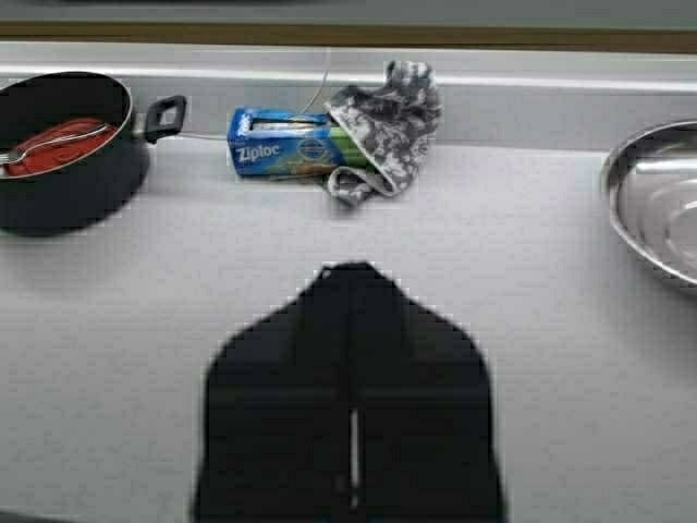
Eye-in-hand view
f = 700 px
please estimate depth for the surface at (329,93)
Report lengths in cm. 88.5
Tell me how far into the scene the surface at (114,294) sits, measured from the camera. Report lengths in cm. 77.4
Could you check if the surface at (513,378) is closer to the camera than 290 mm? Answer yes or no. No.
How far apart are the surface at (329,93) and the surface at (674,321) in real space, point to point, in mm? 487
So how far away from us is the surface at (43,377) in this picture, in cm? 70.2
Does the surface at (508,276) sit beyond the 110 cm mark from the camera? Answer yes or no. No.
